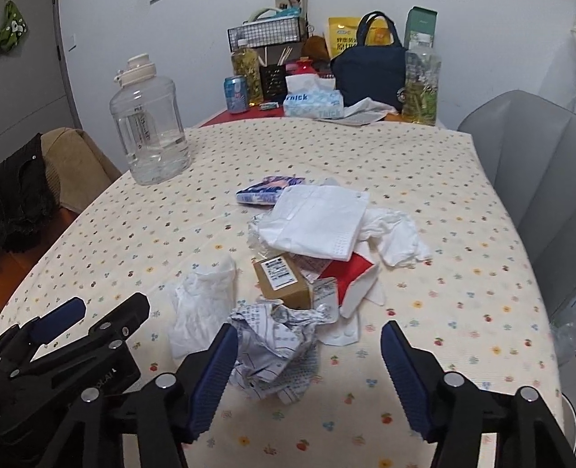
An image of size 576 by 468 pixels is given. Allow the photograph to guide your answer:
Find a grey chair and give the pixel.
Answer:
(549, 183)

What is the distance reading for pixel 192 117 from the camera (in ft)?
3.843

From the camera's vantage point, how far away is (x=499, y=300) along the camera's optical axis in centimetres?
19.7

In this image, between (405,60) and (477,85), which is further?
(477,85)

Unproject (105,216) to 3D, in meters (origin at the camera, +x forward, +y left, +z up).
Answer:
(0.390, 0.303, 0.033)

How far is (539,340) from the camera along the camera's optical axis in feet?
0.508

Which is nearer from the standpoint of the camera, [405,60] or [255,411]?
[255,411]

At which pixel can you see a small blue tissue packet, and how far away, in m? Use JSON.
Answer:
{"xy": [265, 190], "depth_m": 0.311}

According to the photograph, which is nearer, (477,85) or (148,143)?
(148,143)

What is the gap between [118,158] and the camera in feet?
4.663

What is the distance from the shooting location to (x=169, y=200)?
15.49 inches

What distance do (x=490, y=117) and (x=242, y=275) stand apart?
27.12 inches

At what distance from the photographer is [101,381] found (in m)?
0.088

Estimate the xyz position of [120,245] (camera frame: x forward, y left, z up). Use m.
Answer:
(0.323, 0.223, -0.011)

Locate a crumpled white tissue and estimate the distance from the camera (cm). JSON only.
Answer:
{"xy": [202, 301], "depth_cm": 18.6}

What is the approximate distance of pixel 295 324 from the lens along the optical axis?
0.152 m

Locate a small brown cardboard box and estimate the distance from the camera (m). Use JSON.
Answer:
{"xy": [283, 280], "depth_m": 0.211}

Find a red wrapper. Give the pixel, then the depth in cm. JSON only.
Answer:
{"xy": [351, 271], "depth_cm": 19.9}

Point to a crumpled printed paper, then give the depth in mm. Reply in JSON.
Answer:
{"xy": [279, 346], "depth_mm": 123}

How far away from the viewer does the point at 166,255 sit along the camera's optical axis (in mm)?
295

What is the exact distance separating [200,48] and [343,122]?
83.8cm

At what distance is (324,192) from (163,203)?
25.7cm

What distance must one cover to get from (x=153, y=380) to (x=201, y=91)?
1.272 m
